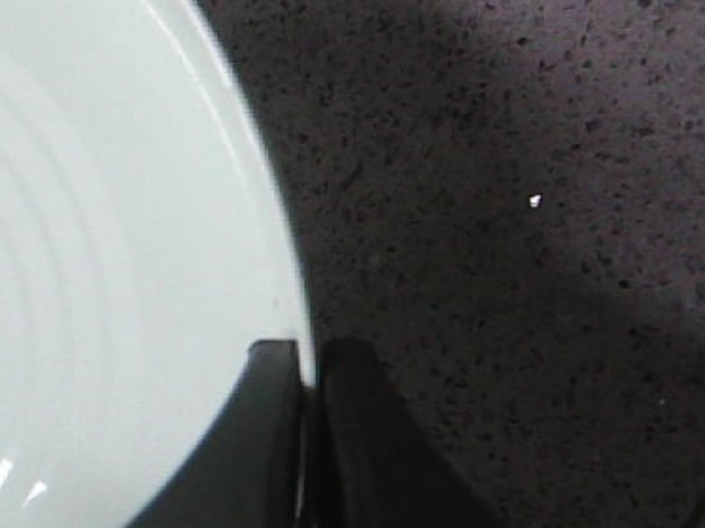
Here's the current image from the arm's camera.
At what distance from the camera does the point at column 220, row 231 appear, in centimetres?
About 13.4 cm
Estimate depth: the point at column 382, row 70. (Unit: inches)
About 9.1 in
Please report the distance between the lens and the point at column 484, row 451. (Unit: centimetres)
About 21.9 cm
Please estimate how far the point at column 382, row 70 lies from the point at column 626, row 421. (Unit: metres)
About 0.099 m
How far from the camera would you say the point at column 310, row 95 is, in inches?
About 9.3 in
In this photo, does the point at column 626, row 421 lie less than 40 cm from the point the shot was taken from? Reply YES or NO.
YES
